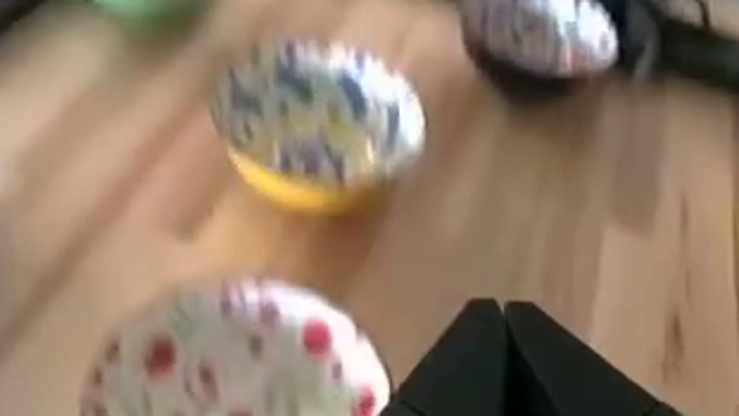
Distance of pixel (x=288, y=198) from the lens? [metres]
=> 0.432 metres
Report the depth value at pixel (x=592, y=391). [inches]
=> 3.0 inches
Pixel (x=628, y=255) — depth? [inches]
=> 18.9 inches
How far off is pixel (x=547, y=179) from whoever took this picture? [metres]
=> 0.517 metres
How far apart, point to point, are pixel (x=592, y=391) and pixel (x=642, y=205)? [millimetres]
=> 471 millimetres
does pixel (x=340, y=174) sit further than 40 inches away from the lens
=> no
